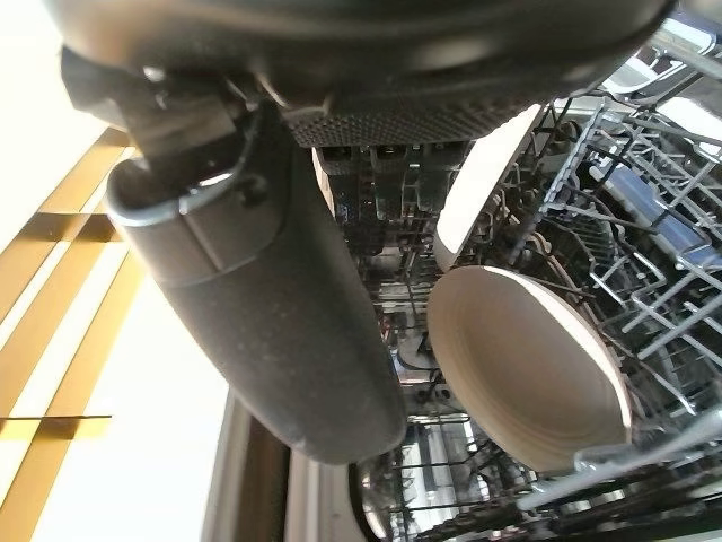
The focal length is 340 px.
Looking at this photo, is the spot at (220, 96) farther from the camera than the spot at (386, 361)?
No.

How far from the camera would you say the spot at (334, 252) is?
About 0.066 metres.

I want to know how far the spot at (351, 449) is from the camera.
About 0.090 metres.

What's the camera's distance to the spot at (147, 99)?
About 0.045 metres.

